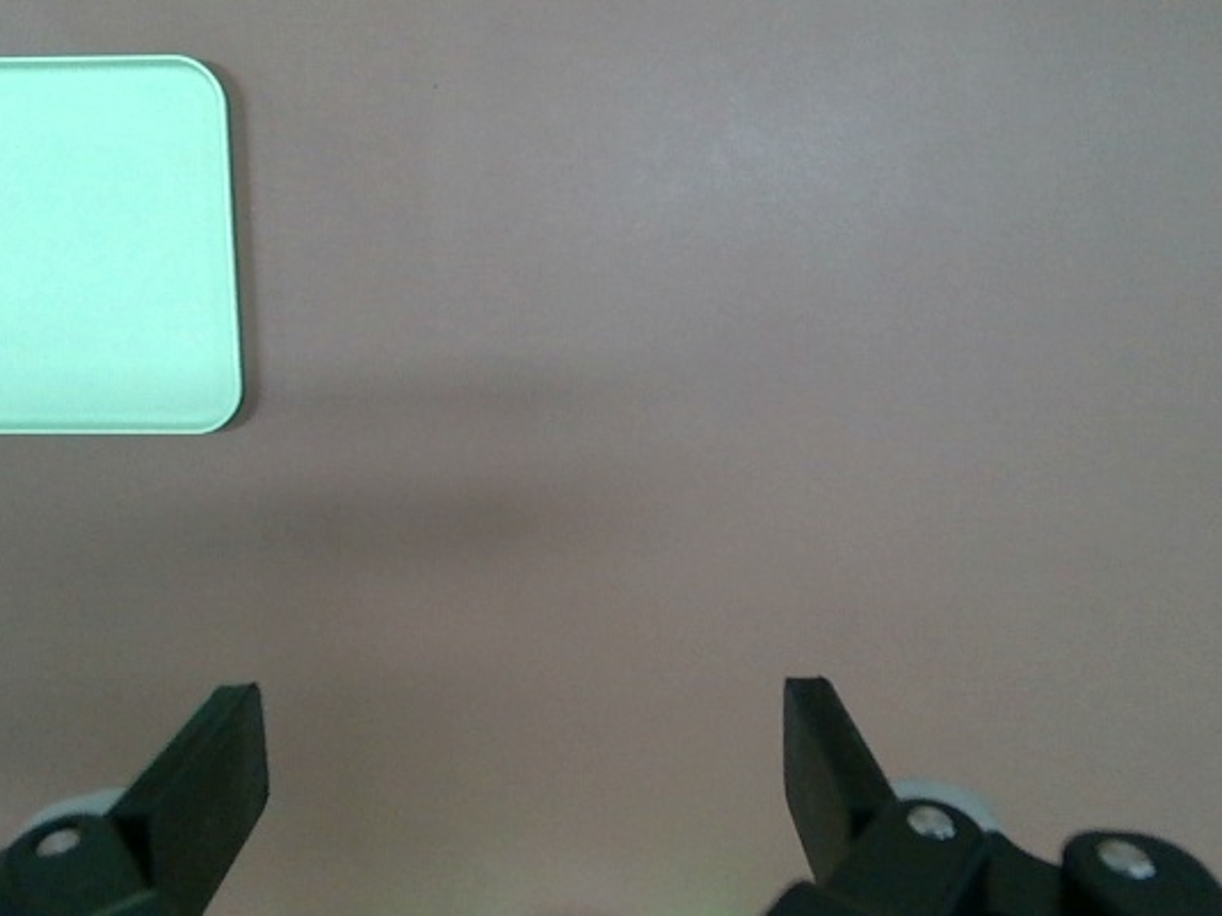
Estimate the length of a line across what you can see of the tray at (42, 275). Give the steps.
Physical span ~ 26.5 cm
Edges: (44, 60), (44, 430)
Span in the image = 430 - 60 = 370 px
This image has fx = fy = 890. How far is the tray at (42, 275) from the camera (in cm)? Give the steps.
Depth = focal length * physical span / span in the image = 890 * 26.5 / 370 = 63.7 cm
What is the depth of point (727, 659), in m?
0.661
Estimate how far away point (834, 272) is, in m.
0.617
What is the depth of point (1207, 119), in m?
0.592
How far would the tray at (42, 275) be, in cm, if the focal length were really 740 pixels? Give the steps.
Depth = focal length * physical span / span in the image = 740 * 26.5 / 370 = 53.0 cm
